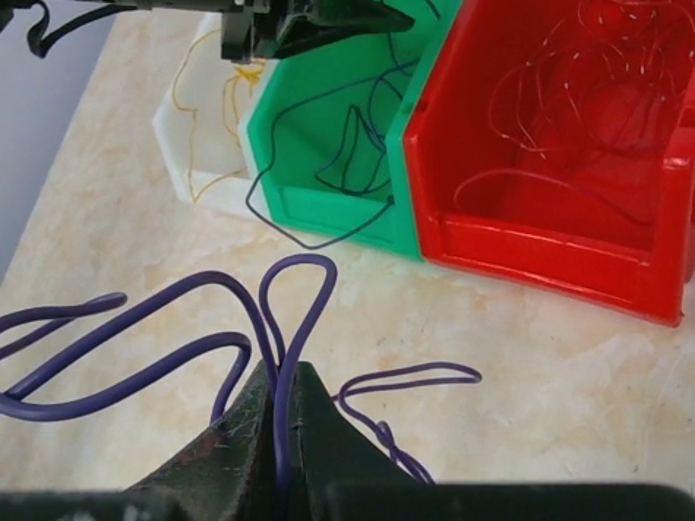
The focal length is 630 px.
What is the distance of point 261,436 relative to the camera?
9.3cm

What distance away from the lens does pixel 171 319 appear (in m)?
0.49

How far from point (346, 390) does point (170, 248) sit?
0.792ft

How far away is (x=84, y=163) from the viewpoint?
0.71 m

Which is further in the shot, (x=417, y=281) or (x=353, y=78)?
(x=353, y=78)

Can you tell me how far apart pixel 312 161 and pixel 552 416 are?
211 mm

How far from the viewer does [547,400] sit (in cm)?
28.7

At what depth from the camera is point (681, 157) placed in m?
0.21

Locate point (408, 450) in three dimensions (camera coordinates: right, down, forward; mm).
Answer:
(31, 96, 318)

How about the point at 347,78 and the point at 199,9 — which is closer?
the point at 199,9

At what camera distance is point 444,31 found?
0.30 meters

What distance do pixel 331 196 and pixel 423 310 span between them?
0.08 metres

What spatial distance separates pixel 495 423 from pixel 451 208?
0.10 meters

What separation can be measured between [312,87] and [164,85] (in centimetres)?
32.1

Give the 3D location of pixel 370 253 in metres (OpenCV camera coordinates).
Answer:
(0.013, -0.004, 0.385)

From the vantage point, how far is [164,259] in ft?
1.73

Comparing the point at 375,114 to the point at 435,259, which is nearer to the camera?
the point at 435,259

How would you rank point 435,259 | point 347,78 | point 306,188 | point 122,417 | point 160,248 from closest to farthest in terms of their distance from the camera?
1. point 435,259
2. point 306,188
3. point 347,78
4. point 122,417
5. point 160,248

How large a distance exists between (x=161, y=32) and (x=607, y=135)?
0.56 metres

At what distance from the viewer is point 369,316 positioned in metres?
0.37

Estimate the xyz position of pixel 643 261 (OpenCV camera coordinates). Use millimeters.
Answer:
(108, 0, 240)

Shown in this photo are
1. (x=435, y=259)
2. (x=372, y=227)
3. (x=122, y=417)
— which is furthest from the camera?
(x=122, y=417)

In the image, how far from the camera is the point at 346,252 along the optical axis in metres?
0.40
